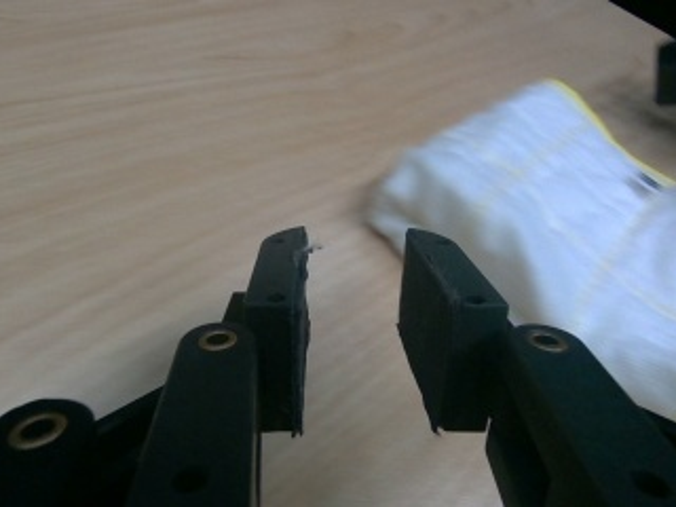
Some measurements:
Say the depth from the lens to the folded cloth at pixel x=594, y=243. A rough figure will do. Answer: Seen from the camera, the folded cloth at pixel x=594, y=243 lies at a depth of 0.18 meters.
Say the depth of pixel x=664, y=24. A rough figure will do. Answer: Seen from the camera, pixel x=664, y=24 lies at a depth of 0.48 meters.
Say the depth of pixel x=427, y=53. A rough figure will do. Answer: Seen from the camera, pixel x=427, y=53 lies at a depth of 0.29 meters.
